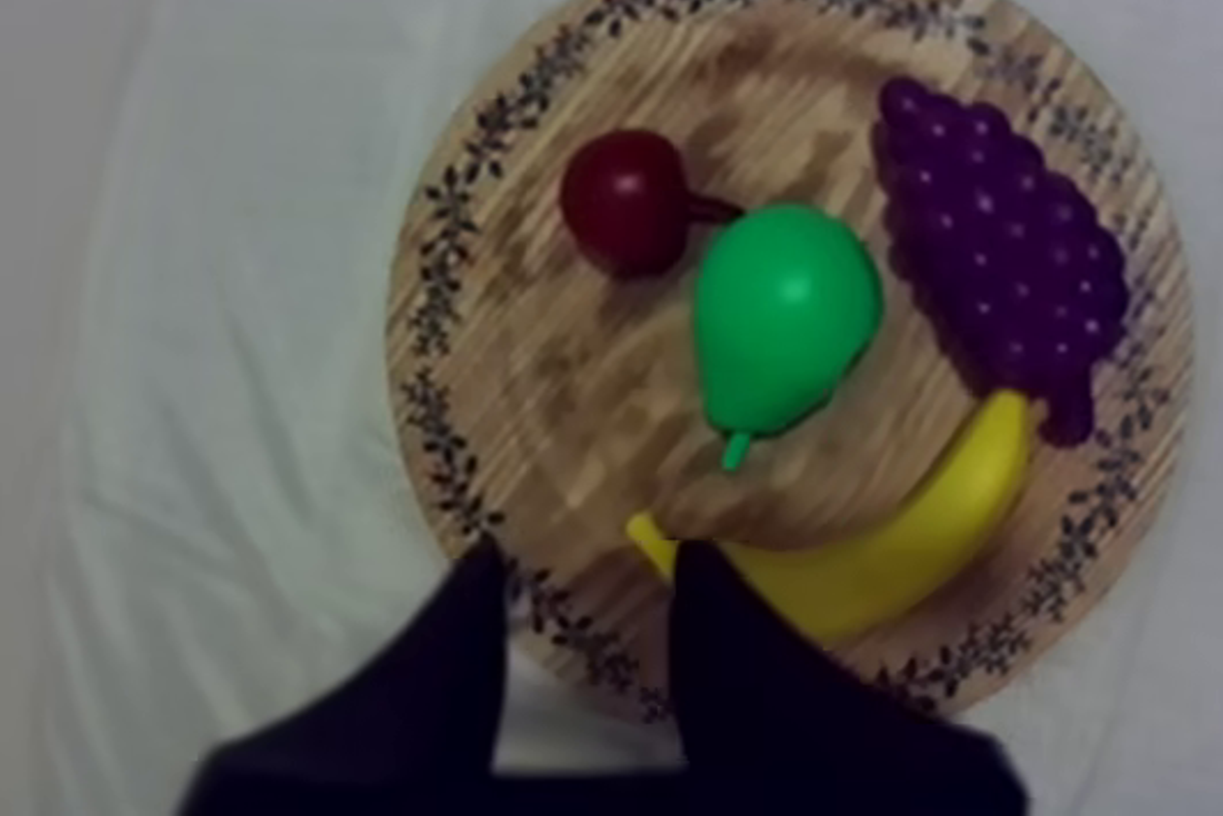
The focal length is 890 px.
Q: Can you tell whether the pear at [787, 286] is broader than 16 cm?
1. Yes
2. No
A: 2.
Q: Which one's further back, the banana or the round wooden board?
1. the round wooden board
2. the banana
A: 1.
